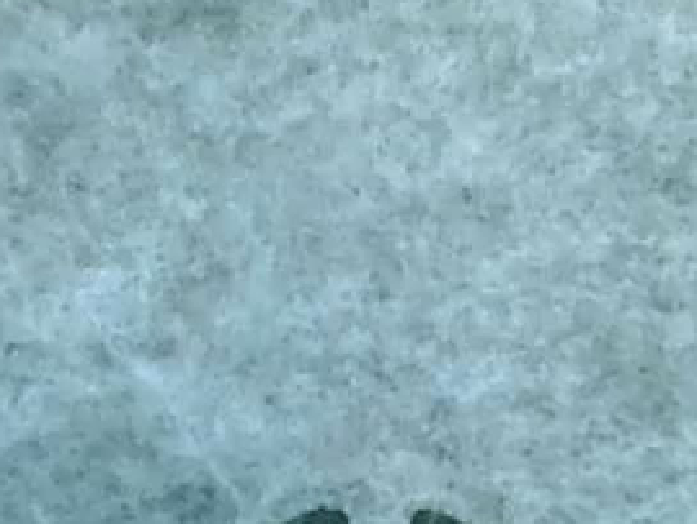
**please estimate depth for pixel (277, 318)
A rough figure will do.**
That's 15 cm.

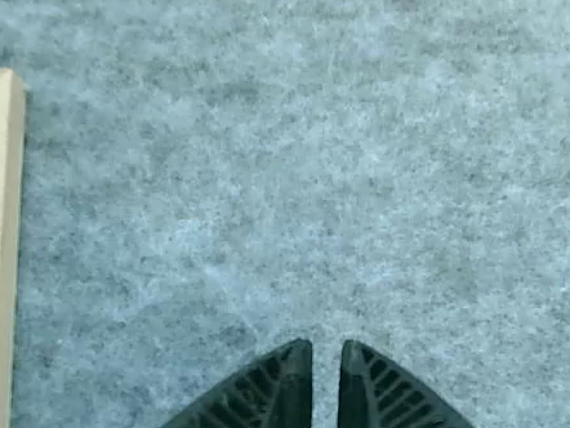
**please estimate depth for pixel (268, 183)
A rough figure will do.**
That's 16 cm.

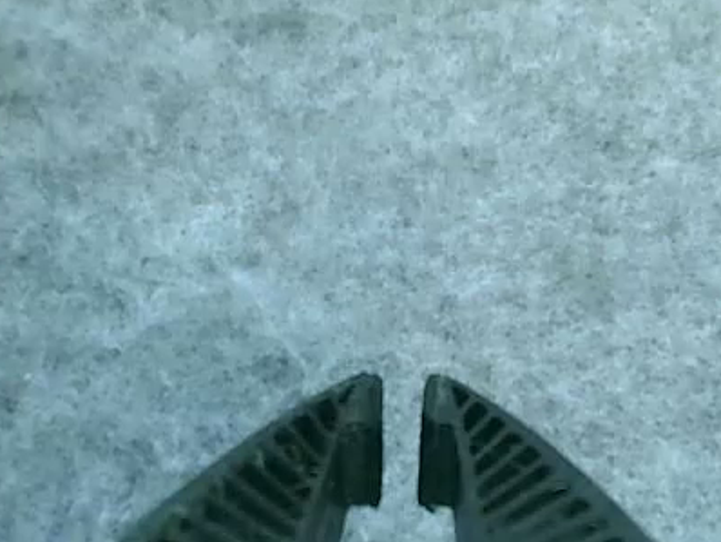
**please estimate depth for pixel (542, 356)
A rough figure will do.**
That's 15 cm.

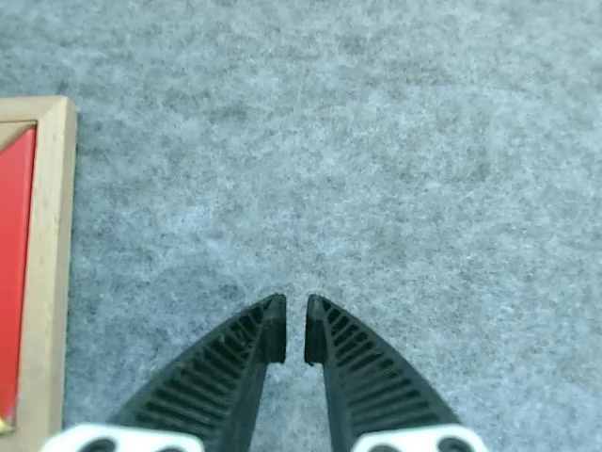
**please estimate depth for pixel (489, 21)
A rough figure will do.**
That's 18 cm.

